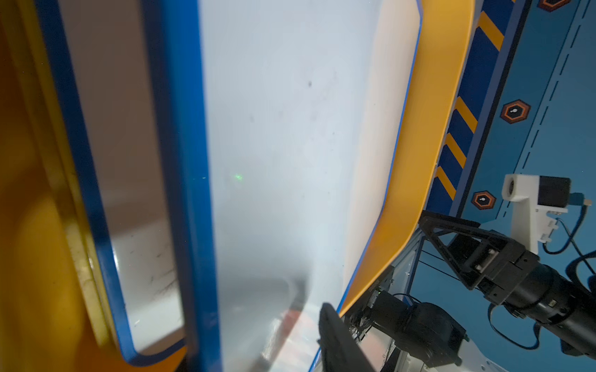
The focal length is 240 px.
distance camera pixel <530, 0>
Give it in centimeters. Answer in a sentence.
Pixel <530, 0> lies at roughly 49.5 cm from the camera.

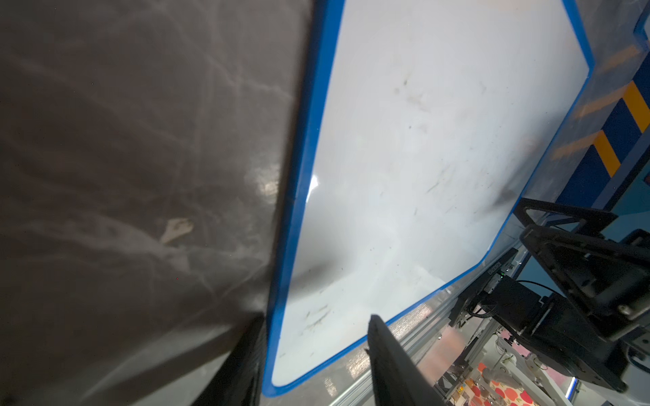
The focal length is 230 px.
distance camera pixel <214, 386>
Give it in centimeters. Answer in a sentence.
Pixel <214, 386> lies at roughly 6.1 cm from the camera.

